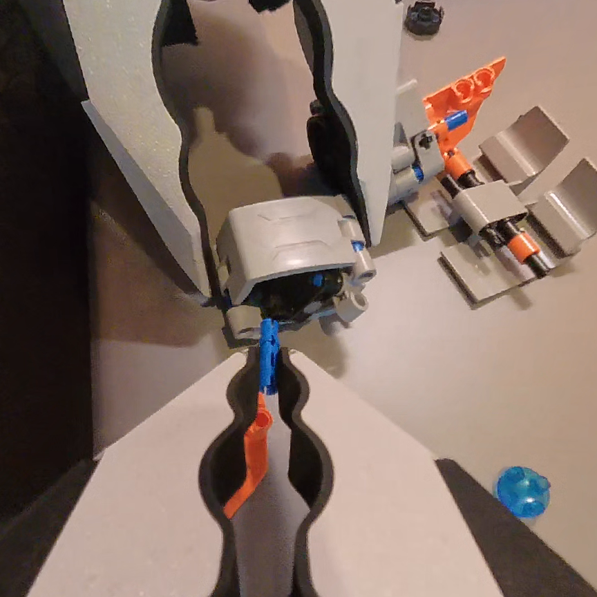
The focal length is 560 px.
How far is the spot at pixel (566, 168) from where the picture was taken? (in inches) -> approx. 9 inches
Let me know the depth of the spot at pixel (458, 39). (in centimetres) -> approx. 27 centimetres
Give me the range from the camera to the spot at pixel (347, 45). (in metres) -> approx. 0.16 metres
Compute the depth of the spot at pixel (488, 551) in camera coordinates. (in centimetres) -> approx. 7 centimetres
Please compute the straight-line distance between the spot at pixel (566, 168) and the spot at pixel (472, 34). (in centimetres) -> approx. 8 centimetres
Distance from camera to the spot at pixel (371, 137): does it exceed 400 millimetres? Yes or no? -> no
